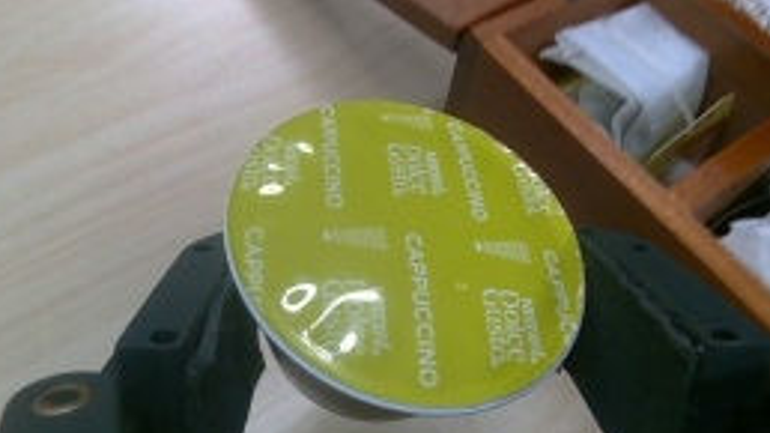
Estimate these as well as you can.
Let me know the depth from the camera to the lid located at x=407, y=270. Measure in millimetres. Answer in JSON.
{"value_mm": 86}
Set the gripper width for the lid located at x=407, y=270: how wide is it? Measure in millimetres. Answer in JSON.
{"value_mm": 48}
